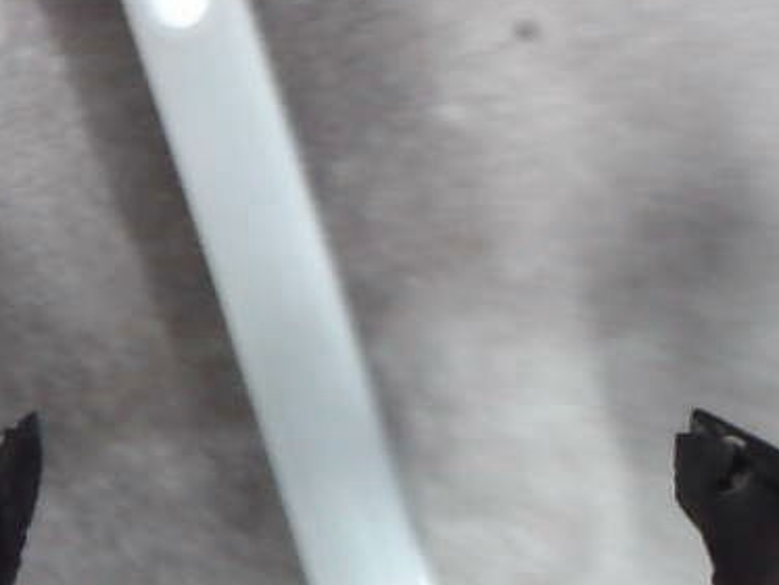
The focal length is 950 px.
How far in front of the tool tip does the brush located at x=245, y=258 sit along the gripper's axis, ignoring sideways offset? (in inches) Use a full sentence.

Along the gripper's pointing direction, the brush located at x=245, y=258 lies ahead of the fingertips by 1.2 in.

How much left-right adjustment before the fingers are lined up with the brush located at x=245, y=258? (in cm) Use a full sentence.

The lateral shift required before the jaws line up with the brush located at x=245, y=258 is 1.9 cm left.

